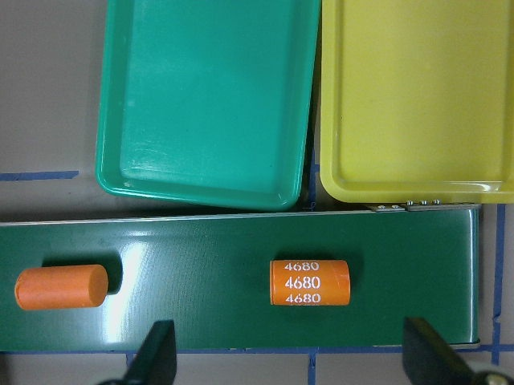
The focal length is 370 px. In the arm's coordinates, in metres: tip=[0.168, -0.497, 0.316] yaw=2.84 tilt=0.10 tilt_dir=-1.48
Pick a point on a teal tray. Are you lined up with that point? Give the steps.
Teal tray: pixel (207, 79)
Where the gripper would land: (280, 241)
Offset right in the image ≈ -0.084 m
Offset up in the image ≈ 0.197 m
Image right, in the arm's axes = (cos(yaw), sin(yaw)) = (cos(2.84), sin(2.84)) = (-0.955, 0.297)
Image up, in the arm's axes = (-sin(yaw), cos(yaw)) = (-0.297, -0.955)
Move = offset right * image right + offset up * image up = -0.084 * (-0.955, 0.297) + 0.197 * (-0.297, -0.955) = (0.022, -0.213) m
New position = tip + move = (0.168, -0.497) + (0.022, -0.213) = (0.190, -0.710) m
Distance to move = sqrt(0.022^2 + (-0.213)^2) = 0.214 m
Lined up (within 0.02 m)? 0.214 >= 0.02, so no
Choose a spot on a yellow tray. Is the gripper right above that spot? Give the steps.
Yellow tray: pixel (418, 76)
Where the gripper would land: (280, 241)
Offset right in the image ≈ 0.175 m
Offset up in the image ≈ 0.191 m
Image right, in the arm's axes = (cos(yaw), sin(yaw)) = (cos(2.84), sin(2.84)) = (-0.955, 0.297)
Image up, in the arm's axes = (-sin(yaw), cos(yaw)) = (-0.297, -0.955)
Move = offset right * image right + offset up * image up = 0.175 * (-0.955, 0.297) + 0.191 * (-0.297, -0.955) = (-0.224, -0.130) m
New position = tip + move = (0.168, -0.497) + (-0.224, -0.130) = (-0.056, -0.627) m
Distance to move = sqrt((-0.224)^2 + (-0.130)^2) = 0.259 m
Lined up (within 0.02 m)? 0.259 >= 0.02, so no
